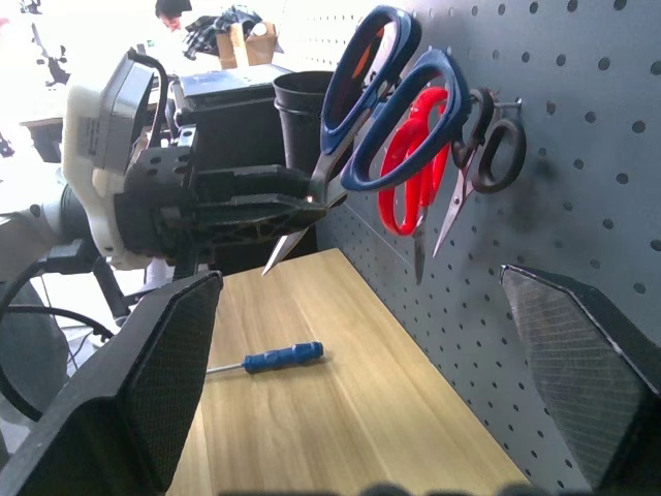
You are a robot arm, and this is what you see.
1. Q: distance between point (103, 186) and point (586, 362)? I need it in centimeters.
20.4 cm
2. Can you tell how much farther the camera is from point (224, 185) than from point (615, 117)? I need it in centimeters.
4.7 cm
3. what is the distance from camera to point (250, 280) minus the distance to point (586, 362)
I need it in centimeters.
50.2 cm
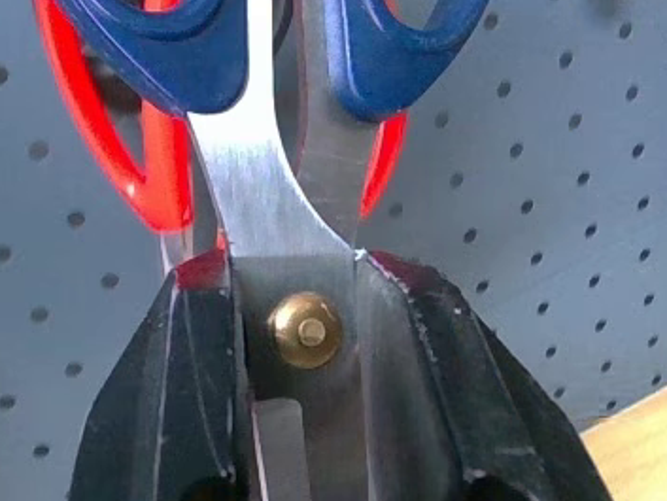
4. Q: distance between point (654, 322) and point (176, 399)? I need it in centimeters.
32.5 cm
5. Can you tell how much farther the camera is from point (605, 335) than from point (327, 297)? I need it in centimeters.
24.5 cm
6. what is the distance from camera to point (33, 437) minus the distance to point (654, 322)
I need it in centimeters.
-8.6 cm
